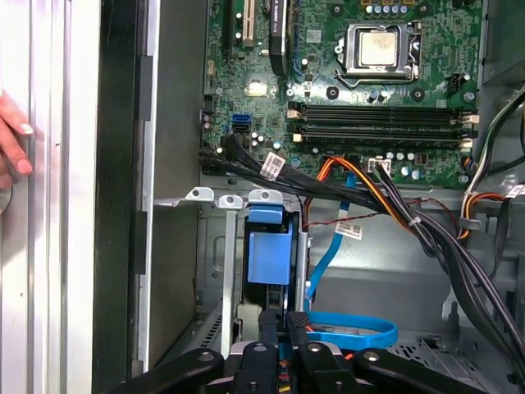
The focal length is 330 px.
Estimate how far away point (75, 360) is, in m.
0.356
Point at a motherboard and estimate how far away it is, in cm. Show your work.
Pixel: (363, 81)
Edge pixels: (205, 84), (477, 94)
Apparent size = sqrt((477 - 205)**2 + (94 - 84)**2) = 272 px
Actual size ~ 24.5 cm
Depth = focal length * actual size / apparent size = 330 * 24.5 / 272 = 29.7 cm
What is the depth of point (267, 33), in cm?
30.0
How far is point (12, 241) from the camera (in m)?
0.360
